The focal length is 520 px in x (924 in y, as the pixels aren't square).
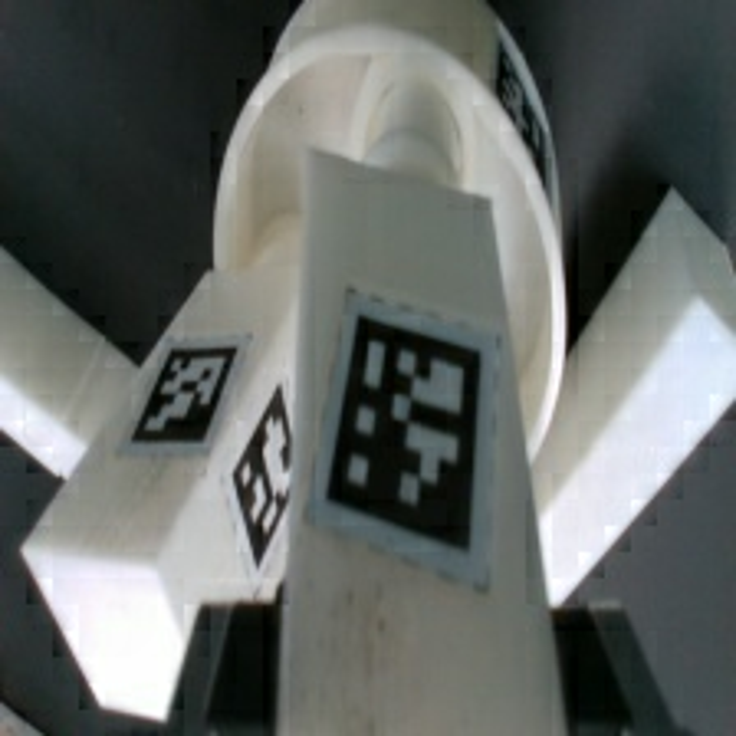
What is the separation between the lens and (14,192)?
0.672ft

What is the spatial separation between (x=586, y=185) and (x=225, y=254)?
0.11 metres

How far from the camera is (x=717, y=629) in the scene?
0.21m

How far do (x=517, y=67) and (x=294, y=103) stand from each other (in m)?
0.06

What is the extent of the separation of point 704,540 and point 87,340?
0.813 feet

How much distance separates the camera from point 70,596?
116mm

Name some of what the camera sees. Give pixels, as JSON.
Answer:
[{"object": "seat disc", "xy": [363, 133]}]

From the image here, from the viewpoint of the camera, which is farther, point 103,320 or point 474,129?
point 103,320

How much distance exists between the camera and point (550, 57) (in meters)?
0.14

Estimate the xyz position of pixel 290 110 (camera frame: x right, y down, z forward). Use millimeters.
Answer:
(-24, -41, 152)

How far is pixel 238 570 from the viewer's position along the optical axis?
5.06 inches

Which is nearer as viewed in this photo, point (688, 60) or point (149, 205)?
point (688, 60)

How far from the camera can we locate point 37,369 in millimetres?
205

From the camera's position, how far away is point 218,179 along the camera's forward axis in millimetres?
181

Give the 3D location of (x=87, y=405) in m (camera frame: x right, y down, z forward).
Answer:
(-0.115, 0.010, 0.209)

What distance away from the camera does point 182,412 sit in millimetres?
127

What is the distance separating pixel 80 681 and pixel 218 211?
30.7cm

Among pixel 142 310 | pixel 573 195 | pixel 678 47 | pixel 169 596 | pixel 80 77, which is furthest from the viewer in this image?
pixel 142 310
